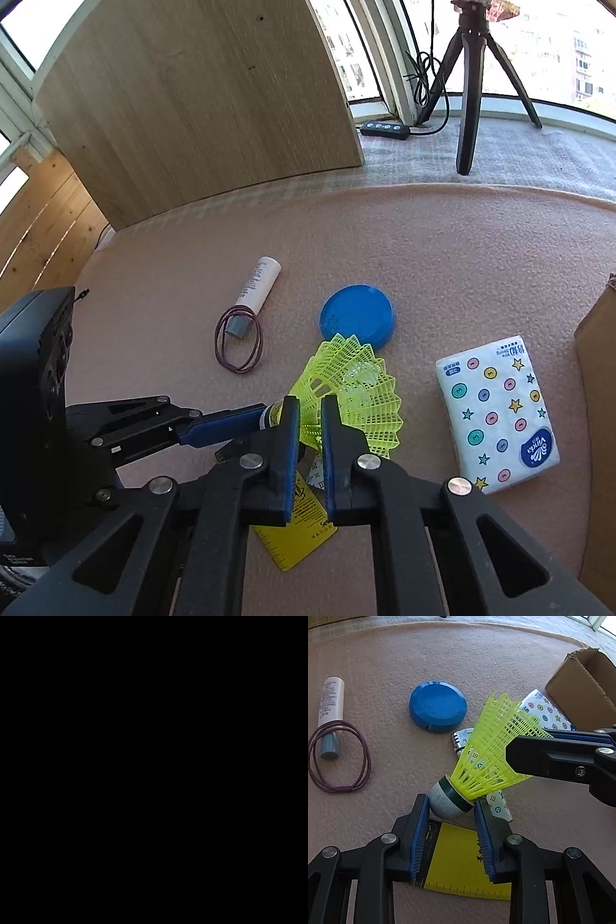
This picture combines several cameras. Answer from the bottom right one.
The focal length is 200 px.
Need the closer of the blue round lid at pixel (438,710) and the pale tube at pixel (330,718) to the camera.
The blue round lid at pixel (438,710) and the pale tube at pixel (330,718) differ in depth, and the closer of them is the pale tube.
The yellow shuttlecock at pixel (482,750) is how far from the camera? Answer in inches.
In camera coordinates, the yellow shuttlecock at pixel (482,750) has a depth of 4.3 in.
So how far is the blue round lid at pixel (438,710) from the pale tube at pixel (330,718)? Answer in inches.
From the blue round lid at pixel (438,710) to the pale tube at pixel (330,718) it is 3.4 in.
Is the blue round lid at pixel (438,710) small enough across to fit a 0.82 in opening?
No.
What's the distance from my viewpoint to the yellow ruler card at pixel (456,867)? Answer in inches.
From the lens, the yellow ruler card at pixel (456,867) is about 4.8 in away.
